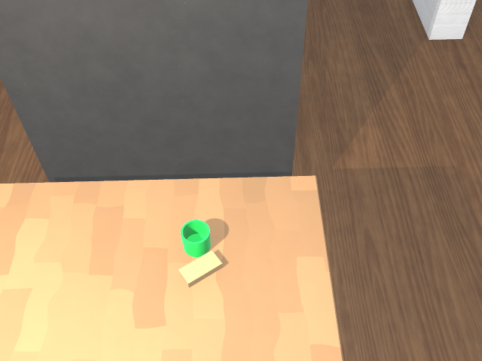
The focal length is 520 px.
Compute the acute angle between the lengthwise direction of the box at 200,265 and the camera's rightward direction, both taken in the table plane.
approximately 35 deg
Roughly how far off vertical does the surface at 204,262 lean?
approximately 90 deg
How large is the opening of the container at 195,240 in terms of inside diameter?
approximately 0.036 metres
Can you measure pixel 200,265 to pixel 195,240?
approximately 0.049 metres
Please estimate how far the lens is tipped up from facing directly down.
approximately 40 deg
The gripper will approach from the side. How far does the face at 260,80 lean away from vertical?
approximately 0 deg
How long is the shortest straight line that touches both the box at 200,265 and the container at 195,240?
approximately 0.006 metres
